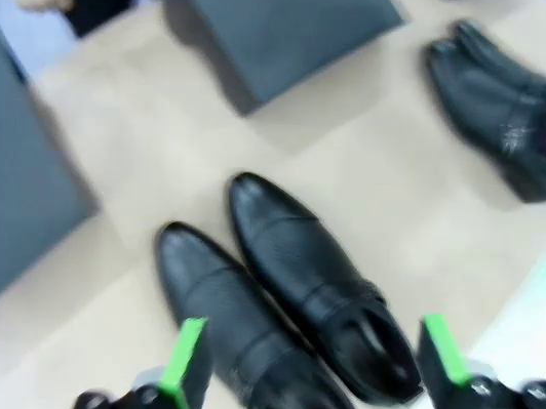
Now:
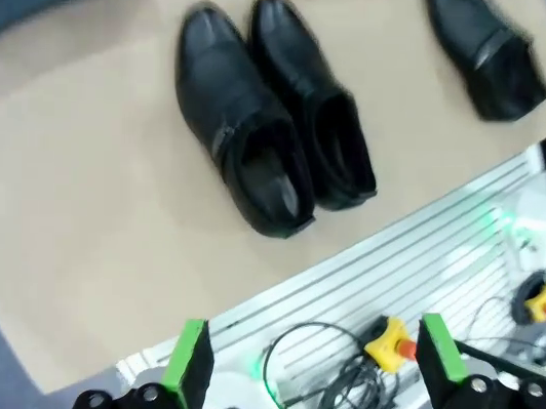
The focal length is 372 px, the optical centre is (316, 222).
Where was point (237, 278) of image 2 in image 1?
out of view
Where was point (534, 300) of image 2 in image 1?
out of view
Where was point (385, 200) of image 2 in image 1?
hidden
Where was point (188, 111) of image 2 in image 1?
hidden
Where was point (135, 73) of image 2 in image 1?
[131, 316]
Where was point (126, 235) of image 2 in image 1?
out of view
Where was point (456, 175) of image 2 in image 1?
[515, 279]
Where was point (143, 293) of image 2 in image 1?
out of view
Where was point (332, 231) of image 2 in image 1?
hidden
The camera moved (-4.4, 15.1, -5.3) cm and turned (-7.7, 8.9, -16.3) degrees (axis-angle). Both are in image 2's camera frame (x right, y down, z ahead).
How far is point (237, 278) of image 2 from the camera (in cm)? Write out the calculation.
Match in image 1: out of view, so can't triangulate
Depth by eye ≈ 42.1 cm
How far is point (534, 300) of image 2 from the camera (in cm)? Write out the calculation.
Match in image 1: out of view, so can't triangulate
Depth by eye ≈ 84.6 cm
